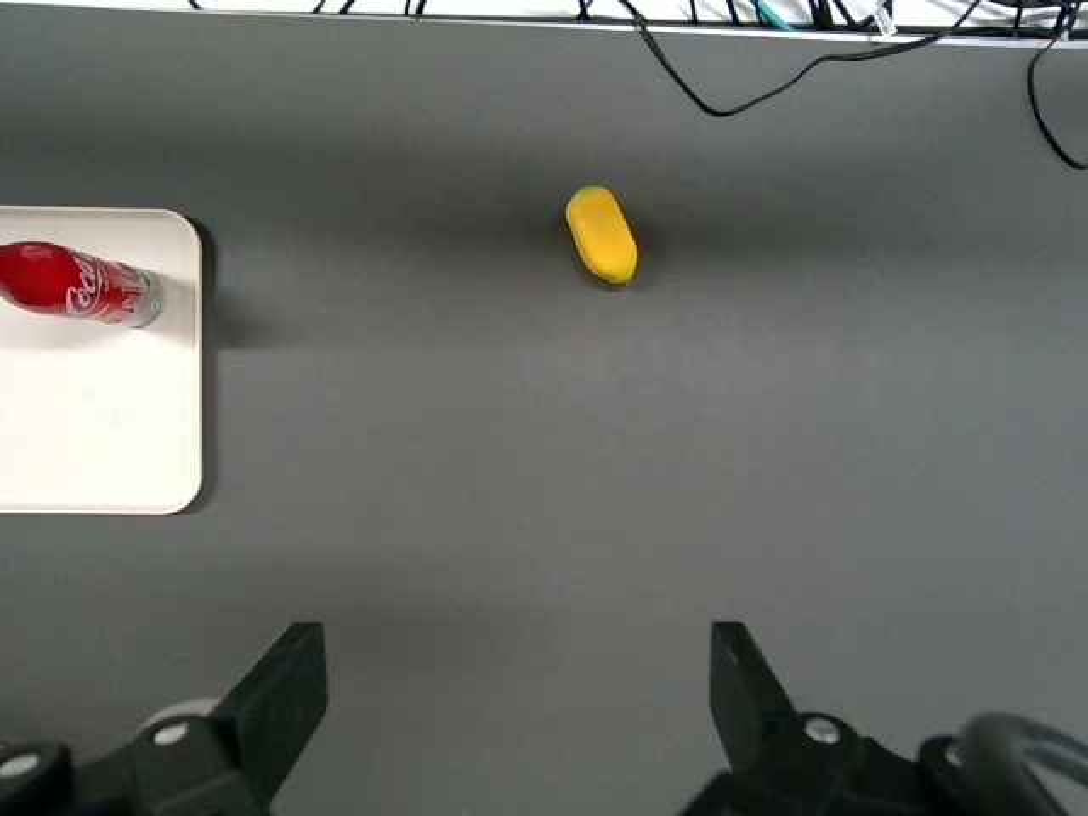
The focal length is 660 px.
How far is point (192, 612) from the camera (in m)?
0.583
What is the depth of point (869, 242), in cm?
60.6
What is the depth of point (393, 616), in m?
0.592
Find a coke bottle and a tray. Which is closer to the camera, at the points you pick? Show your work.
Coke bottle: at (79, 283), depth ≈ 46.5 cm
Tray: at (102, 425), depth ≈ 57.5 cm
Depths: 46.5 < 57.5
Closer to the camera: coke bottle
